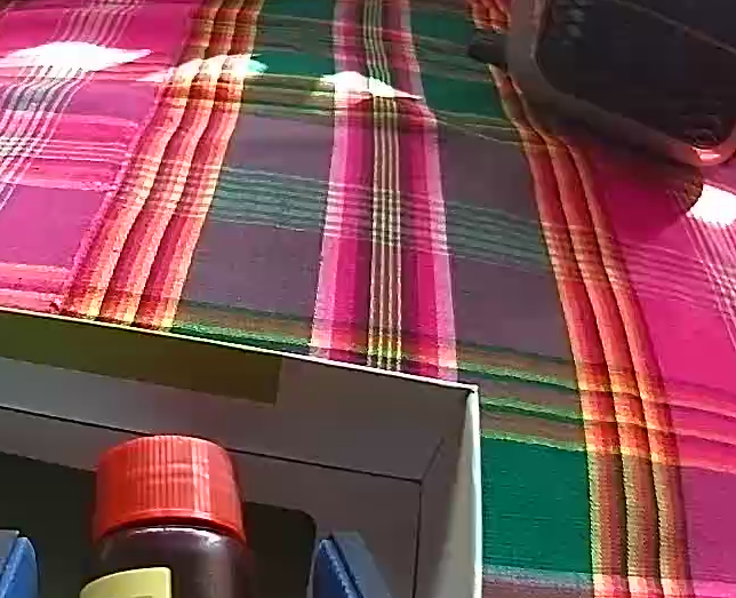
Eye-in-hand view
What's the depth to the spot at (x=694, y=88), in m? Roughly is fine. Approximately 0.27m
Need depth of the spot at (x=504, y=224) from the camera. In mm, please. Approximately 238mm
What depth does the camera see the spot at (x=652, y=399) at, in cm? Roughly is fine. Approximately 19cm
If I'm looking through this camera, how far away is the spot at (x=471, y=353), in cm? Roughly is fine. Approximately 19cm
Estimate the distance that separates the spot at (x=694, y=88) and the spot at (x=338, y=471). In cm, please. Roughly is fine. Approximately 23cm
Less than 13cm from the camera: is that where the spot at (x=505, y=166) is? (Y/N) N
